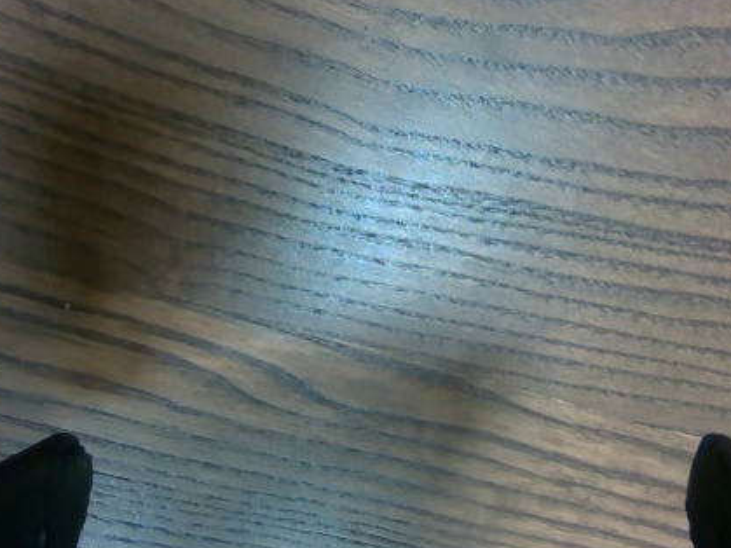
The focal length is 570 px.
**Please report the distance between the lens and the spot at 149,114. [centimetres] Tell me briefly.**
The spot at 149,114 is at a depth of 12.0cm.

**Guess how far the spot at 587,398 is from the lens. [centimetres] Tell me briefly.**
The depth of the spot at 587,398 is 14.9cm.

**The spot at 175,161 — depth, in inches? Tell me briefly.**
The depth of the spot at 175,161 is 4.8in.

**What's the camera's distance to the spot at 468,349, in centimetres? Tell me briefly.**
Along the camera's viewing axis, the spot at 468,349 is 14.1cm out.

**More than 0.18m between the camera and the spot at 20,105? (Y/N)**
N.

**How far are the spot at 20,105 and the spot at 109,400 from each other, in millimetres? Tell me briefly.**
The spot at 109,400 lies at a distance from the spot at 20,105 of about 64mm.

